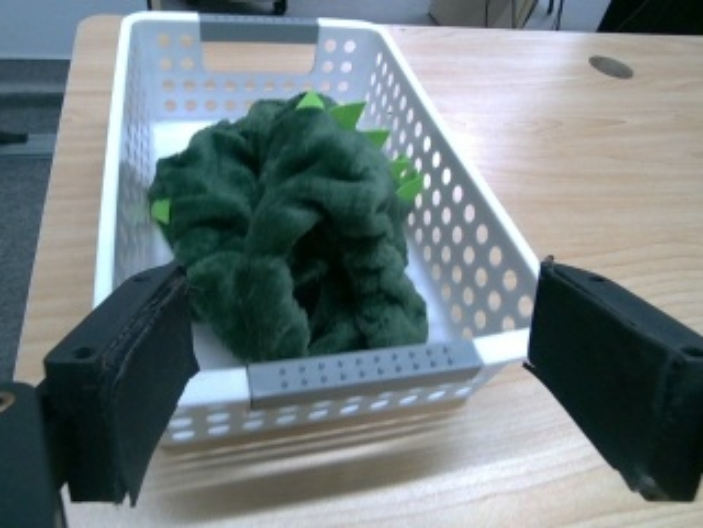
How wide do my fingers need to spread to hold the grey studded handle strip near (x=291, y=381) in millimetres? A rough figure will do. 13 millimetres.
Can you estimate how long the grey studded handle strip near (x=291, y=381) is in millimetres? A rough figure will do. 79 millimetres.
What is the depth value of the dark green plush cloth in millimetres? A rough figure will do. 182 millimetres.
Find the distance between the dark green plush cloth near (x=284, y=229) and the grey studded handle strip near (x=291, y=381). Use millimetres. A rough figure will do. 59 millimetres.
